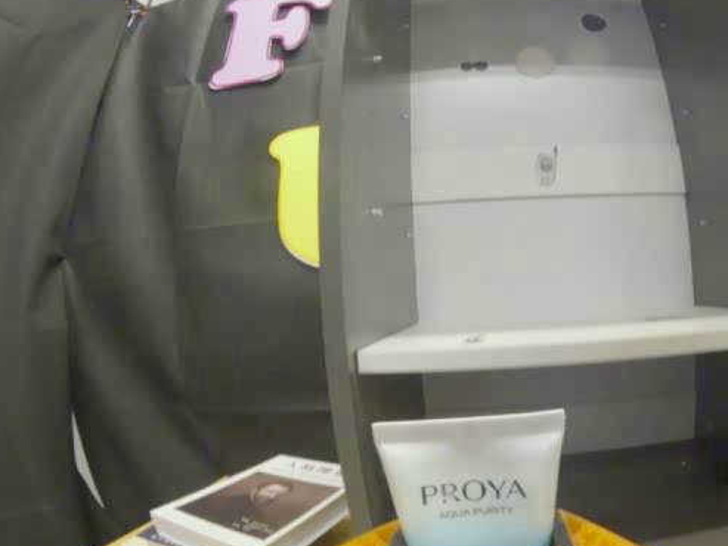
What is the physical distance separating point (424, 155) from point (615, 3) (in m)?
0.448

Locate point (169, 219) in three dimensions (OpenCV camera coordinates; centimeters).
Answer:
(-43.8, -13.5, 98.2)

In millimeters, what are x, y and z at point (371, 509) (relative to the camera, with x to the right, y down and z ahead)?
(-4, 196, 308)

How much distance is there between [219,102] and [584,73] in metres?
0.794

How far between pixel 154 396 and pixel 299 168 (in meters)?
0.633

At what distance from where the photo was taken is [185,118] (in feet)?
3.333

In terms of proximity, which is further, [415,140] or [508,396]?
[415,140]

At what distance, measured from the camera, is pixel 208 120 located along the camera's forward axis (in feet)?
3.295

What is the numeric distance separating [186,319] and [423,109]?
2.177 feet

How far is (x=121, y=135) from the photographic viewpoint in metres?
1.020

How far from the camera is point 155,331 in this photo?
954 millimetres

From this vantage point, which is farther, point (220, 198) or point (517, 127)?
point (220, 198)

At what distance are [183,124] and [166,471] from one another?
2.937ft

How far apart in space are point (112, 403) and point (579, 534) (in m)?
1.095

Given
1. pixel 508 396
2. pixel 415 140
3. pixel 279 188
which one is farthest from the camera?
pixel 279 188

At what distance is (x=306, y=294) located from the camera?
0.905 meters

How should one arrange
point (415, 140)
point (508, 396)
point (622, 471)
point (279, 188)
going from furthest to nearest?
point (279, 188) > point (415, 140) > point (508, 396) > point (622, 471)

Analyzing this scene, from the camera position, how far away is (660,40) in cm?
51.9

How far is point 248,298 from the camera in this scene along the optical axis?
3.044ft

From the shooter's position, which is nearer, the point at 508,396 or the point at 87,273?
the point at 508,396

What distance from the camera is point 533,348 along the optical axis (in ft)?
0.983

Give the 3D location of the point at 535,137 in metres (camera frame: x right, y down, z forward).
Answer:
(0.227, -0.215, 0.594)

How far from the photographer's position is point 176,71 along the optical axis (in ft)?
3.438
